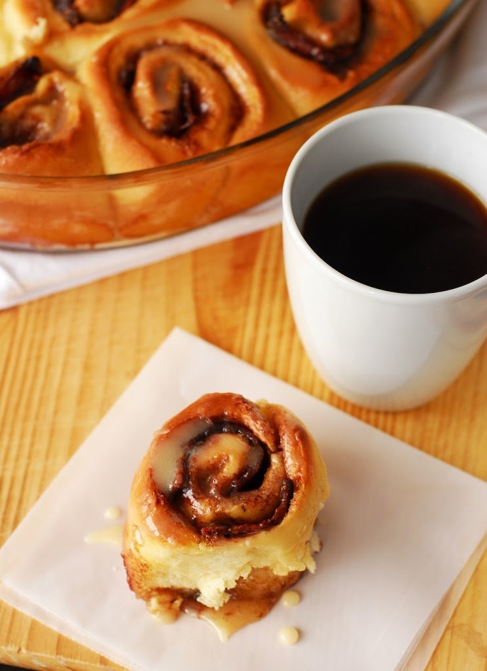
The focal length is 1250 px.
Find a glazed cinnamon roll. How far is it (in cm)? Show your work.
Pixel: (223, 512)
Edges: (171, 620), (267, 403)
Size in pixels = √((267 − 171)² + (620 − 403)²) = 237 px
Physical size ≈ 8.0 cm
Distance = focal length × physical size ÷ size in pixels = 1250 × 8.0 ÷ 237 = 42.2 cm
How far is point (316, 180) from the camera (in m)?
0.453
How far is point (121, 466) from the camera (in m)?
0.468
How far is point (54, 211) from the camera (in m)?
0.501
